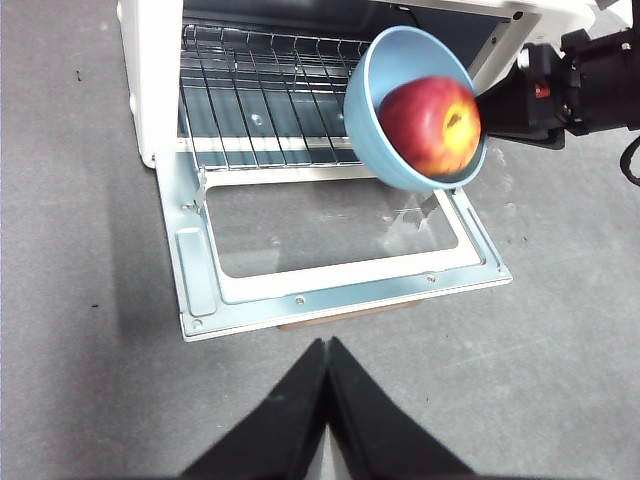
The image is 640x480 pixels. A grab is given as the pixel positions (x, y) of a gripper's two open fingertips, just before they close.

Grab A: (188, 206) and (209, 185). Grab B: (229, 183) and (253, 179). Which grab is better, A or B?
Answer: A

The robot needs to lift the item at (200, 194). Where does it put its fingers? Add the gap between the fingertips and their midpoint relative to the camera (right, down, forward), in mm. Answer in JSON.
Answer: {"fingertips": [[176, 217], [222, 177]], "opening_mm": 56, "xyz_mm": [-101, -35, 359]}

